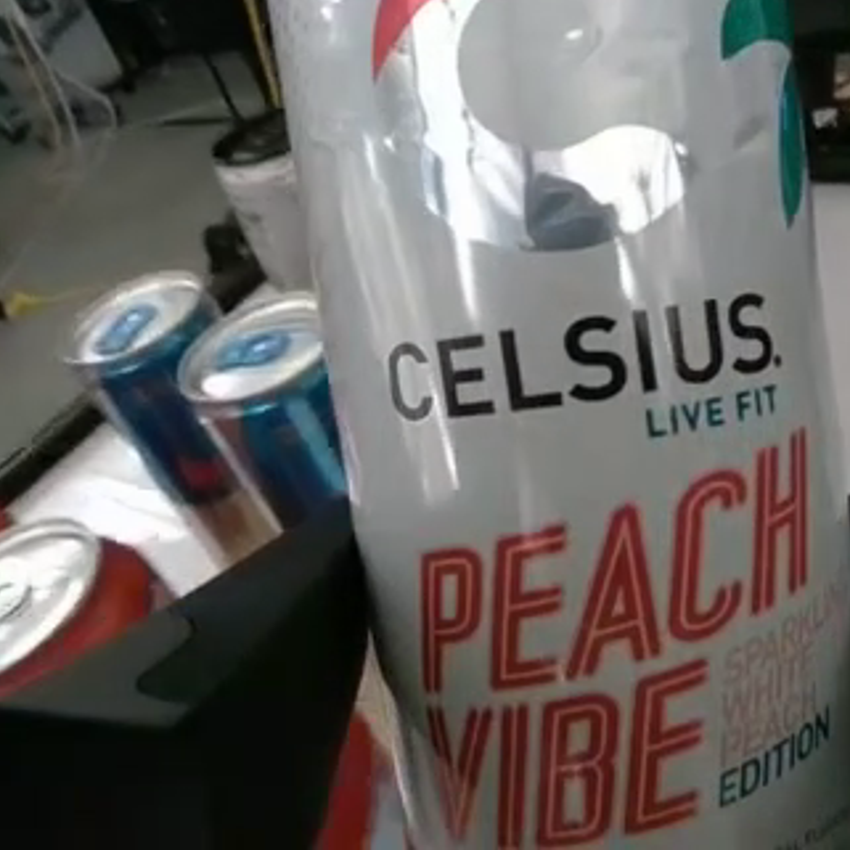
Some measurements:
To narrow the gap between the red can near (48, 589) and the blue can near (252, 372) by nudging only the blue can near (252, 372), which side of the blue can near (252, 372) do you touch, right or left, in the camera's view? right
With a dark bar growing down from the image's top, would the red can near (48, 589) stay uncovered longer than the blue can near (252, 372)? yes
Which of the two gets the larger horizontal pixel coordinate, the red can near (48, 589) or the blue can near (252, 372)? the blue can
